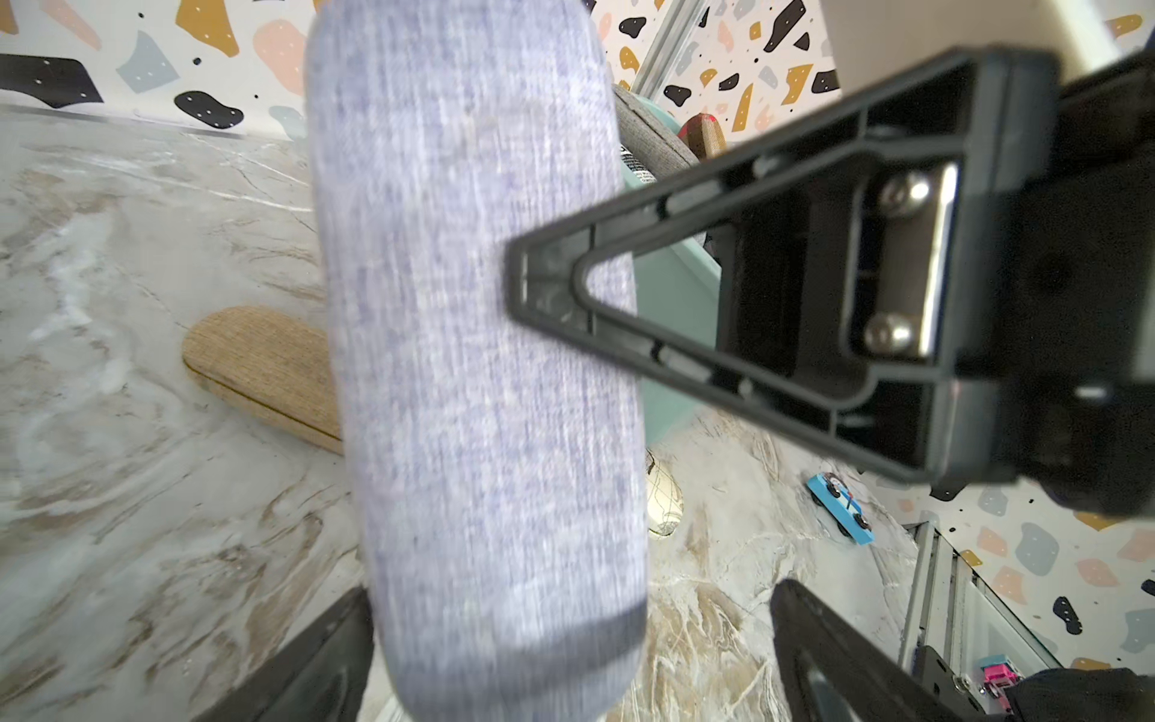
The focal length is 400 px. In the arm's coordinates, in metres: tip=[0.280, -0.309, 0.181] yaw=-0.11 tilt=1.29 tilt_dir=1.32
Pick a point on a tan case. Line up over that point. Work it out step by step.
Tan case: pixel (263, 368)
Where the gripper would land: (571, 604)
Offset right in the picture ≈ -0.133 m
Offset up in the picture ≈ 0.136 m
Picture right, in the arm's axes = (cos(yaw), sin(yaw)) = (cos(-0.11), sin(-0.11)) = (0.994, -0.110)
Picture up, in the arm's axes = (-sin(yaw), cos(yaw)) = (0.110, 0.994)
Move = offset right × picture right + offset up × picture up = -0.133 × (0.994, -0.110) + 0.136 × (0.110, 0.994) = (-0.117, 0.150) m
New position = tip + move = (0.280, -0.309) + (-0.117, 0.150) = (0.163, -0.159) m
Distance to move = √((-0.117)² + 0.150²) = 0.190 m
Lined up before moving (within 0.02 m)? 0.190 ≥ 0.02, so no
